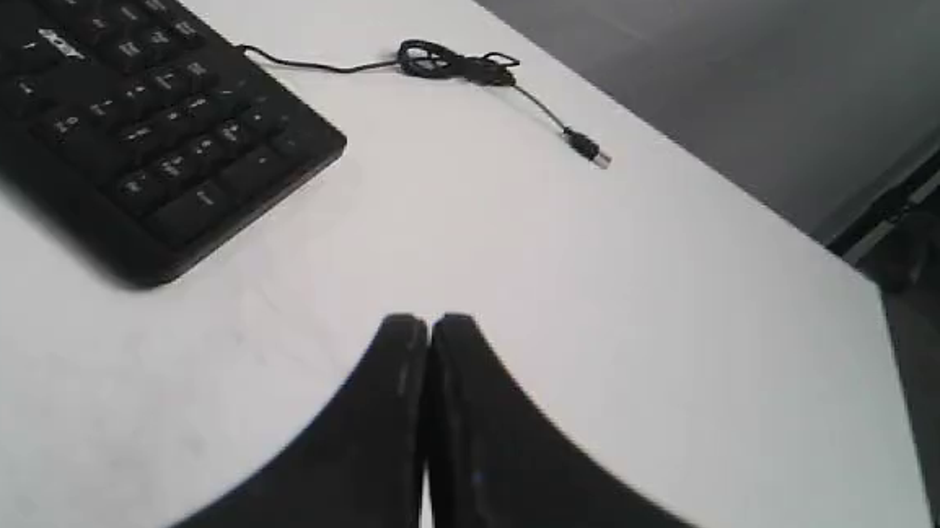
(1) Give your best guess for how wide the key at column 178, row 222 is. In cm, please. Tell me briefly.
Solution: Width-wise, the key at column 178, row 222 comes in at 1.7 centimetres.
